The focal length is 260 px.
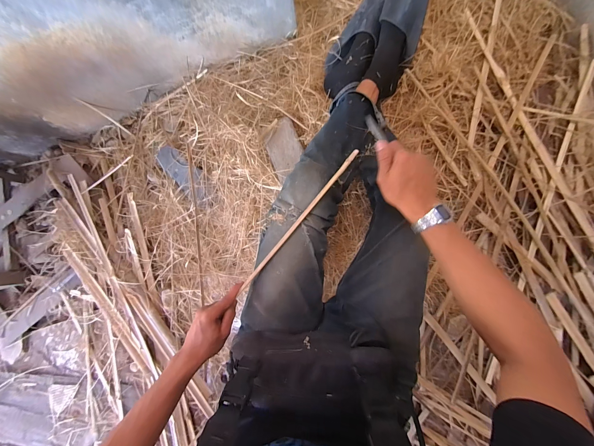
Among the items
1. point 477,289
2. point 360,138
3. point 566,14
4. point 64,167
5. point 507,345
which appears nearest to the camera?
point 507,345

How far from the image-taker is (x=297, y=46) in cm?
85.6

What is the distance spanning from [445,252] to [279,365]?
0.307m

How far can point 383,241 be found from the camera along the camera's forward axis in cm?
54.5

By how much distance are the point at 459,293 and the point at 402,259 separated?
12.7cm

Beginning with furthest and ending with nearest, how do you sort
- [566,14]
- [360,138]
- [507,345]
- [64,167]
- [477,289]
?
[64,167] > [566,14] > [360,138] > [477,289] > [507,345]

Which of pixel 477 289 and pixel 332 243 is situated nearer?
pixel 477 289

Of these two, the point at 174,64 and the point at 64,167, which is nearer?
the point at 174,64

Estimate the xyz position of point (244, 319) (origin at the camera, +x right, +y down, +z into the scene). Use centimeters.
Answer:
(-10.8, 19.9, 53.1)

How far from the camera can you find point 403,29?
2.188 ft

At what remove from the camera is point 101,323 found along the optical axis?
0.883 m

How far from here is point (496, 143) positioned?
71.7 centimetres

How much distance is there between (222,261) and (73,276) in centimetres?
54.8

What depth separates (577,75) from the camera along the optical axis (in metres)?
0.691

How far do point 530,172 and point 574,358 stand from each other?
0.507 m

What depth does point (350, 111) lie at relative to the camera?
0.639 meters

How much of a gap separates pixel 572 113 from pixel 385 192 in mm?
665

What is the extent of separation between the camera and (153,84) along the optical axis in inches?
35.20

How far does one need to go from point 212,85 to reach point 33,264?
36.66 inches

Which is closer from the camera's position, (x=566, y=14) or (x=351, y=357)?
(x=351, y=357)

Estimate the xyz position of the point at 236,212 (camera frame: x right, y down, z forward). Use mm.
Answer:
(-202, -36, 864)

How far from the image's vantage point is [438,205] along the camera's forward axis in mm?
417

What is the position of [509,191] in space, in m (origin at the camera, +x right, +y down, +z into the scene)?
(0.582, -0.086, 0.702)
